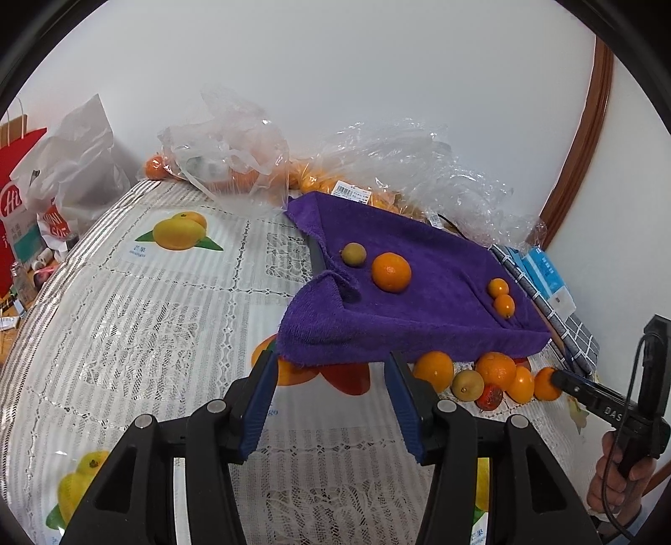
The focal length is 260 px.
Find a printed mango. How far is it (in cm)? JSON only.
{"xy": [180, 233], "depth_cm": 21.6}
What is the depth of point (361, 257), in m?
0.25
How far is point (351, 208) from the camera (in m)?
0.32
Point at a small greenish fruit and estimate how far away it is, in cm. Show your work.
Pixel: (353, 255)
Edge pixels: (345, 246), (363, 264)
Apparent size = √((363 - 345)² + (264 - 246)²) = 25 px
True size ≈ 2.5 cm
Depth = focal length · true size / apparent size = 260 · 2.5 / 25 = 26.0 cm
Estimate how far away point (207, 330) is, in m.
0.16
